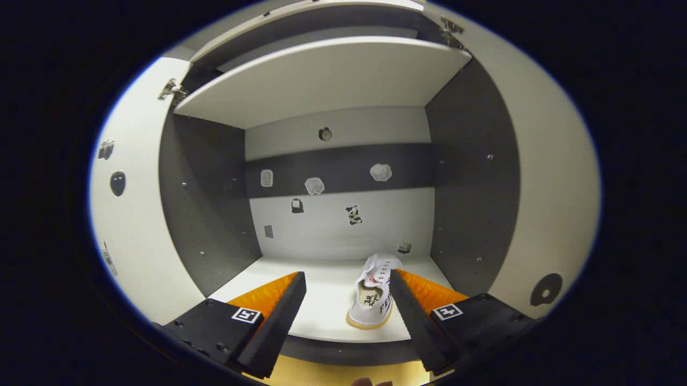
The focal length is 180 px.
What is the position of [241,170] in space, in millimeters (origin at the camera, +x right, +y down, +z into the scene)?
(-279, -81, 402)

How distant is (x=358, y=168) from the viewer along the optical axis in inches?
15.31

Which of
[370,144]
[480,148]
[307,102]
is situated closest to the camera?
[480,148]

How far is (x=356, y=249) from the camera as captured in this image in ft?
1.384

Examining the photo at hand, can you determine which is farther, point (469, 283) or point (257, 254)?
point (257, 254)

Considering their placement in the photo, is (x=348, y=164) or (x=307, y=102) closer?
(x=307, y=102)

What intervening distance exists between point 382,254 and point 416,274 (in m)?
0.103

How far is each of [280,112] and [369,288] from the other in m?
0.446

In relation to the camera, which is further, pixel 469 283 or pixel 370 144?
pixel 370 144

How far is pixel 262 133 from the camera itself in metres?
0.399

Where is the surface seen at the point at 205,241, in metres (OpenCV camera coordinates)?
(-0.284, 0.103, 0.256)

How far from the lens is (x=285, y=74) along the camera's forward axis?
178 millimetres

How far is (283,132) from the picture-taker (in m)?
0.393

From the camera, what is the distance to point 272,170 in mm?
412

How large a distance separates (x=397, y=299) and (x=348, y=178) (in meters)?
0.321

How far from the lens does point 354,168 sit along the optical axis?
0.390 meters

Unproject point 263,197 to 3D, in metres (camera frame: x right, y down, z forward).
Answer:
(-0.218, 0.001, 0.428)

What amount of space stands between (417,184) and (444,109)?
0.203 m

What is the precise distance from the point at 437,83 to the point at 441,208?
0.937 ft

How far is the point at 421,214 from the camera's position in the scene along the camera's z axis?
386 millimetres

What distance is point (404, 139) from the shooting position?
1.195 feet

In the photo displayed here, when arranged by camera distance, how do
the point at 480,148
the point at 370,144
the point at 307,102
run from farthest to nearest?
the point at 370,144, the point at 307,102, the point at 480,148

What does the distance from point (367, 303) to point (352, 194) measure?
0.881 feet
